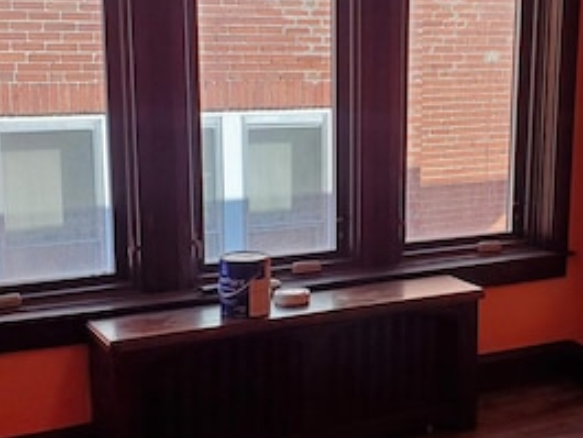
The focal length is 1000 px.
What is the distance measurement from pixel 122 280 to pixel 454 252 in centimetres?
138

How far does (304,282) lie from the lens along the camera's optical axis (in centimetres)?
383

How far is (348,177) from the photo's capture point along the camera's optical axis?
393 cm

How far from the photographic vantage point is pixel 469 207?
167 inches

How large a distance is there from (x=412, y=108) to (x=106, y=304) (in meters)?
1.41

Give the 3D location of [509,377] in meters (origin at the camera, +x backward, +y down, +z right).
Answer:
(-4.27, 0.70, 0.95)

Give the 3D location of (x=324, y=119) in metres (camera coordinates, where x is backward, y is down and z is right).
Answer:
(-3.87, -0.38, 0.13)

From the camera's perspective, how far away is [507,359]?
14.0 ft

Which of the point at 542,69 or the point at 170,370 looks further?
the point at 542,69

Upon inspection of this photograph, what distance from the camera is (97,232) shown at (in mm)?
3634

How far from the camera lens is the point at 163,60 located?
3521 mm

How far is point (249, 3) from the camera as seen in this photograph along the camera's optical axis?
368 cm

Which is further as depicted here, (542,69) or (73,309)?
(542,69)

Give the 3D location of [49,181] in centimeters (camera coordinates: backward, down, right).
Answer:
(-353, -13, -81)

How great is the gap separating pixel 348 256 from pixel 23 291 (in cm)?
122

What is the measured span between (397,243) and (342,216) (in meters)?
0.25

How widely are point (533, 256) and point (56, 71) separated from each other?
2076 mm

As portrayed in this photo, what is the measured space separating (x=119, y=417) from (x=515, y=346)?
5.97 feet

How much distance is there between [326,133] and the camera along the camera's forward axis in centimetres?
389

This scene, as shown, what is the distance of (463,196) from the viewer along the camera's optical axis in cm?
421

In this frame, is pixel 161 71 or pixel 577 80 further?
pixel 577 80
